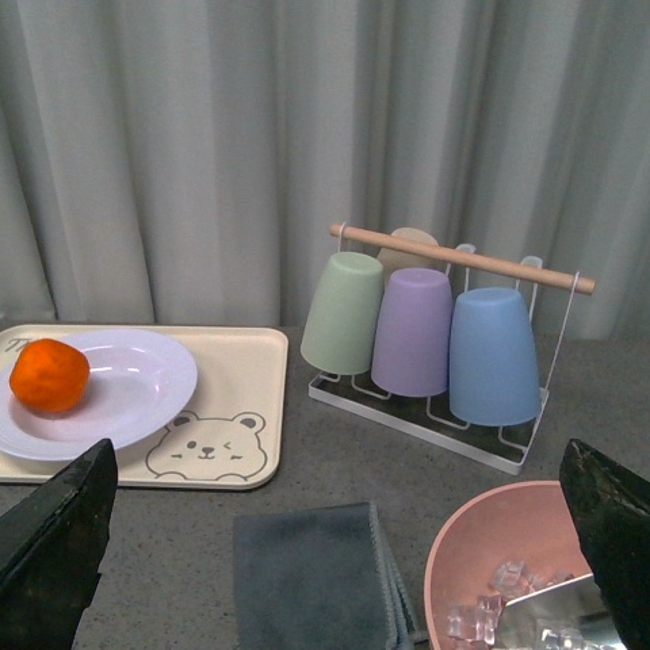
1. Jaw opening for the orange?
Looks like 7.0 centimeters.
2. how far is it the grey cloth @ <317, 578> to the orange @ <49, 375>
Approximately 32.5 centimeters.
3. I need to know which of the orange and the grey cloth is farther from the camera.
I think the orange.
